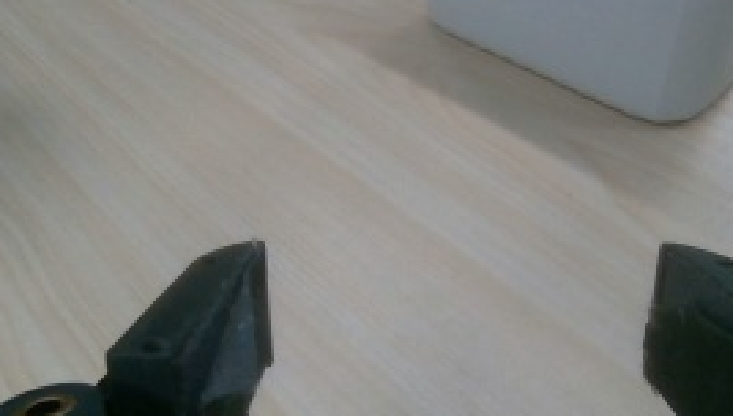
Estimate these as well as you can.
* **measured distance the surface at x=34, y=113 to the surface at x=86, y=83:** 2.9 cm
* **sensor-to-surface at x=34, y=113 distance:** 30.9 cm
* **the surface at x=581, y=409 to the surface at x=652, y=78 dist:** 12.5 cm
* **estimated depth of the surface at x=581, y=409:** 17.2 cm
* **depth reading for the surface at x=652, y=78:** 21.7 cm
